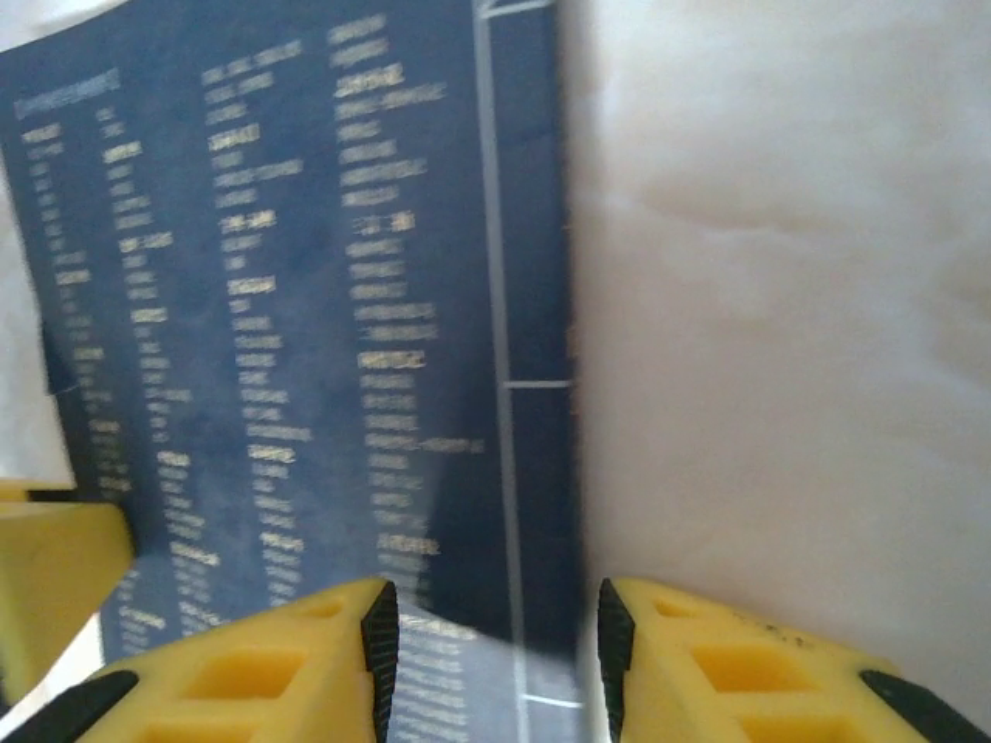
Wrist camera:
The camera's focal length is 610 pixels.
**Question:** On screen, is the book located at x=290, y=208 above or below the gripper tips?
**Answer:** above

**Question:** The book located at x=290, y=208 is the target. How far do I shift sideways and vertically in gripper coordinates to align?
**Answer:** left 0.037 metres; up 0.053 metres

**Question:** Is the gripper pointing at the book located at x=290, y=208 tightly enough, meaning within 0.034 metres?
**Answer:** no

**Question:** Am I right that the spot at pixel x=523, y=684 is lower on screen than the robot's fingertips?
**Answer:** yes

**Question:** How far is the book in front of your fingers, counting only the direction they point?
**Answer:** roughly 0.041 metres

